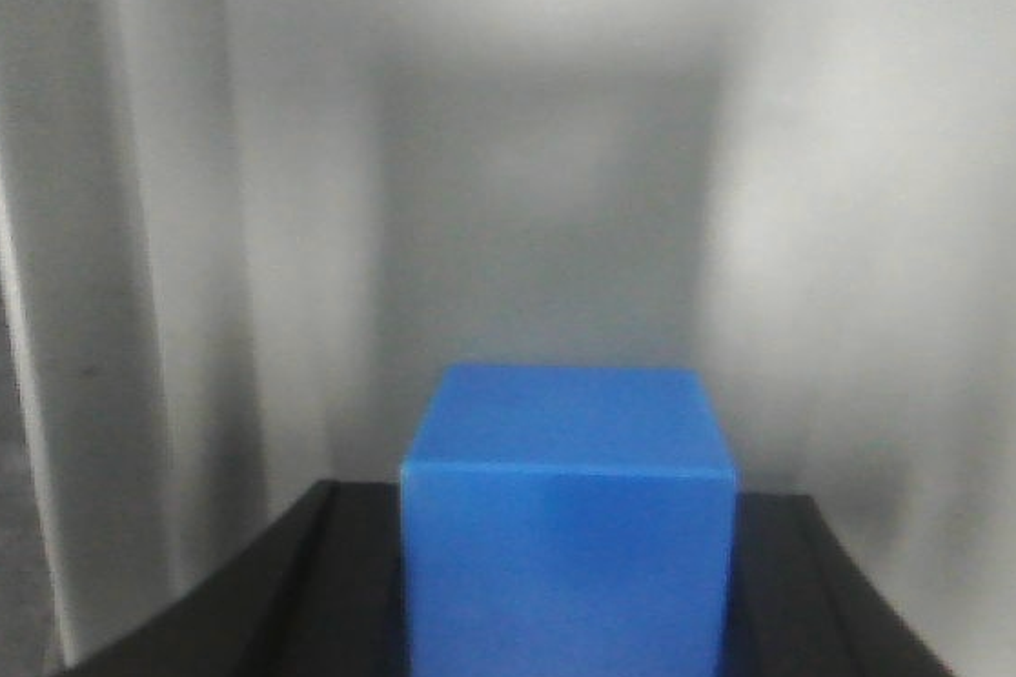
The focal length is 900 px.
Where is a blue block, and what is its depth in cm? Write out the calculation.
Pixel: (568, 492)
Endpoints: (406, 552), (728, 559)
Apparent size = √((728 - 406)² + (559 - 552)²) = 322 px
Physical size ≈ 3.4 cm
Distance from the camera = focal length × physical size / apparent size = 900 × 3.4 / 322 = 9.5 cm
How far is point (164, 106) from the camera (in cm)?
11.6
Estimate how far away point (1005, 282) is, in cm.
12.4
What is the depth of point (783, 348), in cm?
12.6
